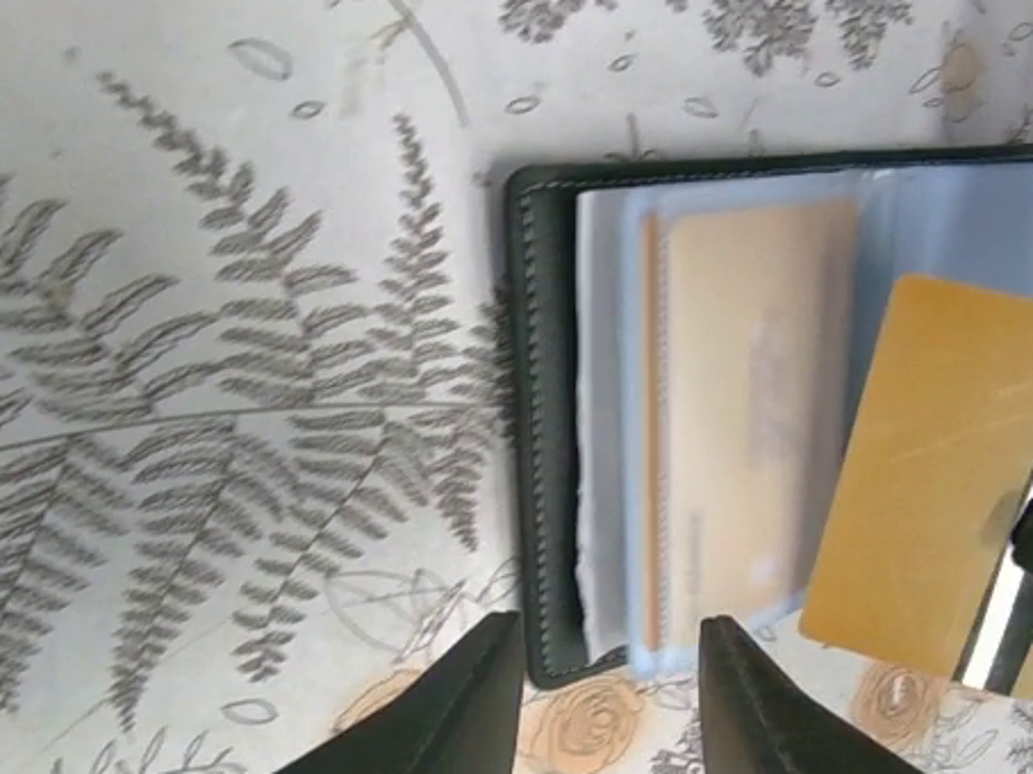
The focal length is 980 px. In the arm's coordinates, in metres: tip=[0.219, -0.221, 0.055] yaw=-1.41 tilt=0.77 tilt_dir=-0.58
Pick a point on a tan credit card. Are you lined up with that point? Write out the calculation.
Tan credit card: pixel (745, 322)
Where the gripper would land if lowered straight down: (473, 533)
Gap right in the image ≈ 0.051 m
Gap up in the image ≈ 0.038 m
Image right, in the arm's axes = (cos(yaw), sin(yaw)) = (cos(-1.41), sin(-1.41)) = (0.160, -0.987)
Image up, in the arm's axes = (-sin(yaw), cos(yaw)) = (0.987, 0.160)
Move = gap right × image right + gap up × image up = 0.051 × (0.160, -0.987) + 0.038 × (0.987, 0.160) = (0.046, -0.044) m
New position = tip + move = (0.219, -0.221) + (0.046, -0.044) = (0.265, -0.265) m
Length of the move = √(0.046² + (-0.044)²) = 0.064 m
Lined up (within 0.02 m)? 0.064 ≥ 0.02, so no
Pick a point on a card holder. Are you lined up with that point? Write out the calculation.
Card holder: pixel (544, 190)
Where the gripper would land if lowered straight down: (473, 533)
Gap right in the image ≈ 0.013 m
Gap up in the image ≈ 0.063 m
Image right, in the arm's axes = (cos(yaw), sin(yaw)) = (cos(-1.41), sin(-1.41)) = (0.160, -0.987)
Image up, in the arm's axes = (-sin(yaw), cos(yaw)) = (0.987, 0.160)
Move = gap right × image right + gap up × image up = 0.013 × (0.160, -0.987) + 0.063 × (0.987, 0.160) = (0.064, -0.003) m
New position = tip + move = (0.219, -0.221) + (0.064, -0.003) = (0.283, -0.224) m
Length of the move = √(0.064² + (-0.003)²) = 0.064 m
Lined up (within 0.02 m)? 0.064 ≥ 0.02, so no
